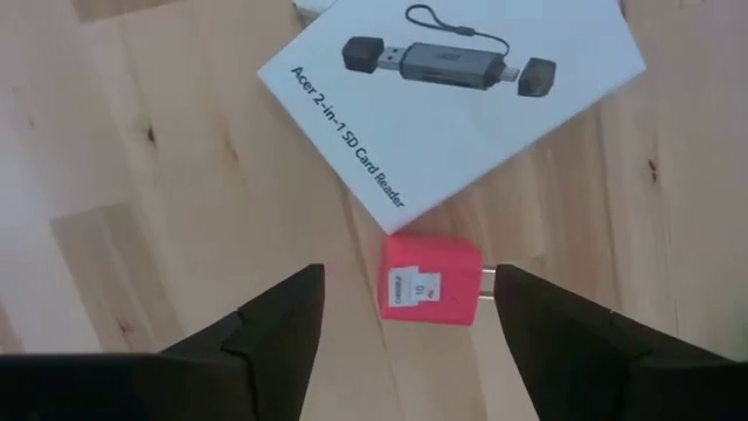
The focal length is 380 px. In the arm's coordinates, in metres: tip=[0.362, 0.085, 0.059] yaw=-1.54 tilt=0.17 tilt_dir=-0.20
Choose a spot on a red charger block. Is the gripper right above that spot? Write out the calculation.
Red charger block: at (433, 264)
Spot straight below the gripper: (397, 233)
Offset right in the picture ≈ 0.014 m
Offset up in the picture ≈ -0.010 m
Picture right, in the arm's axes = (cos(yaw), sin(yaw)) = (cos(-1.54), sin(-1.54)) = (0.031, -1.000)
Picture up, in the arm's axes = (-sin(yaw), cos(yaw)) = (1.000, 0.031)
Move = offset right × picture right + offset up × picture up = 0.014 × (0.031, -1.000) + (-0.010) × (1.000, 0.031) = (-0.010, -0.014) m
Target = tip + move = (0.362, 0.085) + (-0.010, -0.014) = (0.352, 0.071) m
Length of the move = √((-0.010)² + (-0.014)²) = 0.017 m
Lined up (within 0.02 m)? 0.017 < 0.02, so yes
